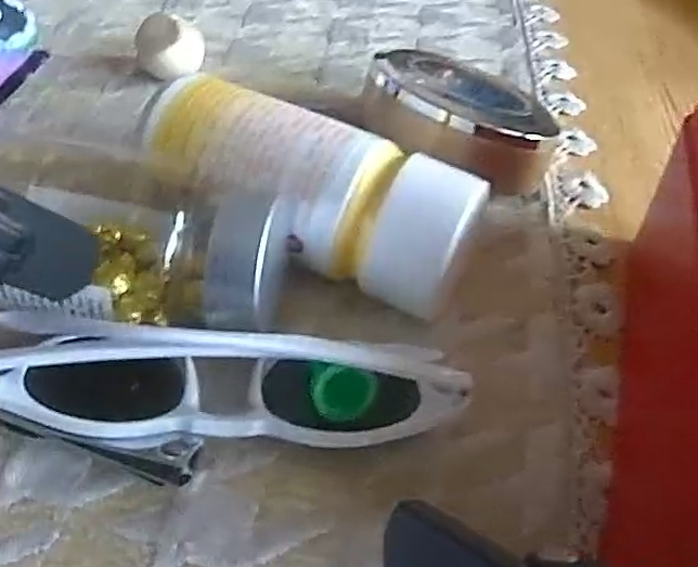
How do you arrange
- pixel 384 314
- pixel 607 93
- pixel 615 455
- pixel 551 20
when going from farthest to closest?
pixel 551 20 > pixel 607 93 > pixel 384 314 > pixel 615 455

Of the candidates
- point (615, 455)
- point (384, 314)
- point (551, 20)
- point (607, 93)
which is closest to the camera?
point (615, 455)

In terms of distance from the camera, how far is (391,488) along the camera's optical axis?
0.658 feet

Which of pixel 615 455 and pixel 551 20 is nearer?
pixel 615 455

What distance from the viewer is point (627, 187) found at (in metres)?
0.32

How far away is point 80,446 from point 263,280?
2.44 inches

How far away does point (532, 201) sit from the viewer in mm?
301

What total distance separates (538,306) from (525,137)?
0.06 metres

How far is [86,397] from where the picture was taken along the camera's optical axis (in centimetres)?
19.0

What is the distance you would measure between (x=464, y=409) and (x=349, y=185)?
6.8cm

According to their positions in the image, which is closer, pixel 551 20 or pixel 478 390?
pixel 478 390

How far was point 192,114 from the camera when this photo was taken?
0.24 meters

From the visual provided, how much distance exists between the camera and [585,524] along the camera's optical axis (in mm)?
201

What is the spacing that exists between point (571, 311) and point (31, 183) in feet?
0.63

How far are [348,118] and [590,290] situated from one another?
121 mm

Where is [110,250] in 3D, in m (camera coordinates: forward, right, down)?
(0.218, -0.066, -0.009)

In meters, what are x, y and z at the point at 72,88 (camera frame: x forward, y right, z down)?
(0.320, -0.114, -0.084)

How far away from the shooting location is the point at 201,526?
0.18 m

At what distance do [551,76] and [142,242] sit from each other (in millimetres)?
243

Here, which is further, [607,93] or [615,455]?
[607,93]

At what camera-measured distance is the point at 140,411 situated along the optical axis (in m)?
0.19

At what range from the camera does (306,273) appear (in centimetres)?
25.2

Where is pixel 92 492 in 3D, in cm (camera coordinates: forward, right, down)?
(18.5, -6.1, 5.1)
